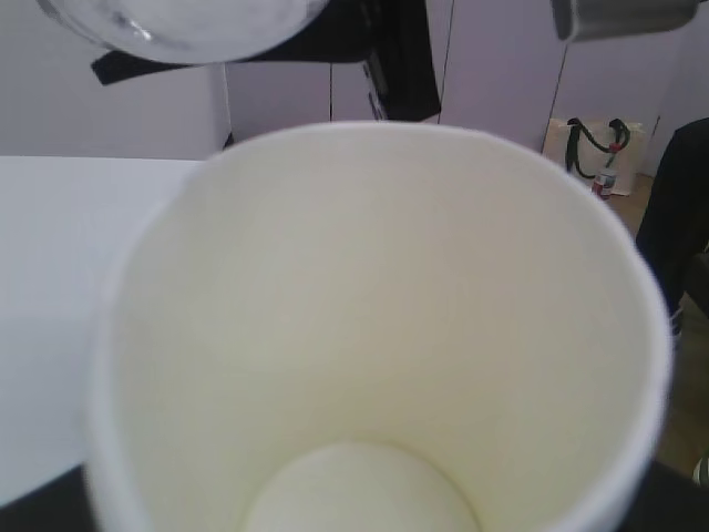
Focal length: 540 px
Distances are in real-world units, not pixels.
distance from the spot at pixel (3, 357) to the spot at pixel (520, 139) is roughly 6.6 ft
Measured point to point, the spot at pixel (617, 60) and the spot at pixel (684, 103) are 1.1 ft apart.
From the camera, the spot at pixel (684, 103) is more distant than the spot at pixel (44, 444) by 5.9 ft.
